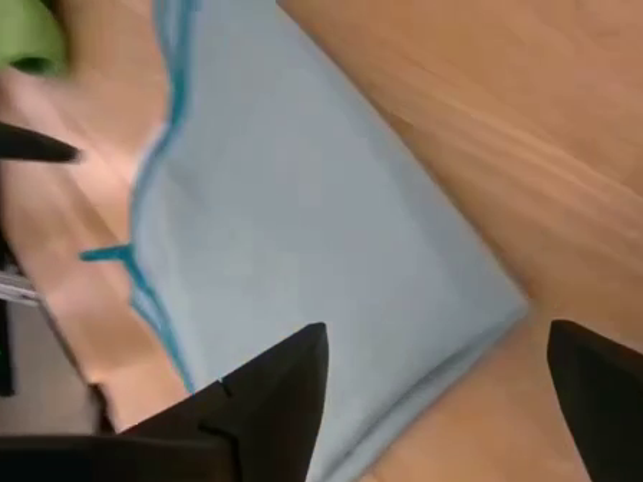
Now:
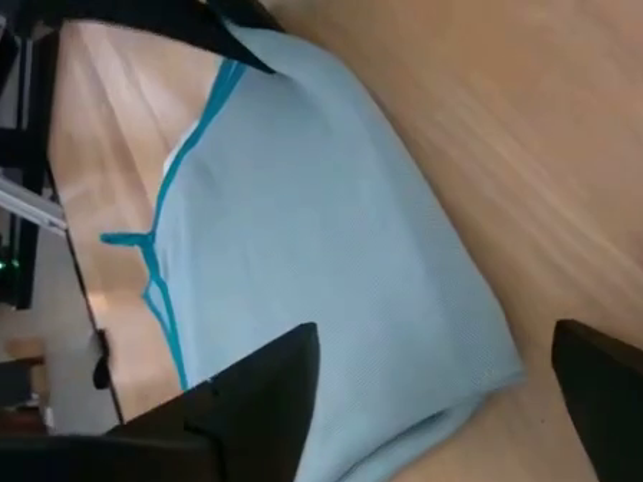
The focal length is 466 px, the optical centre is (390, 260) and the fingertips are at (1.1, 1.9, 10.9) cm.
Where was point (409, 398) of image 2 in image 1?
[424, 346]
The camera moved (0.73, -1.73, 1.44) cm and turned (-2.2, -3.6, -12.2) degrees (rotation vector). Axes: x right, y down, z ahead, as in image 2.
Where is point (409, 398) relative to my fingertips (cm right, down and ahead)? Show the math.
Same point in image 1: (424, 346)
Lens distortion: small
Without the rotation = (424, 346) rotated by (2.2, 3.6, 12.2) degrees = (436, 336)
Shift in y = 336 - 398 = -62 px
Pixels from centre = 336 - 260 = 76 px
Depth = (focal length * move down - pixels from centre * move ahead) / shift = (466 * (-1.73) - 76 * 1.44) / (-62) = (-806.18 - 109.44) / (-62) = -915.62 / (-62) = 14.8 cm
Right of the camera = (x - centre x) * depth / focal length = (409 - 390) * 14.8 / 466 = 0.6 cm
Down from the camera = (y - centre y) * depth / focal length = (398 - 260) * 14.8 / 466 = 4.4 cm
From the fingertips = (right, down, depth) - fingertips = (0.6, 4.4, 14.8) - (1.1, 1.9, 10.9) = (-0.5, 2.5, 3.9) cm
Between the fingers? no
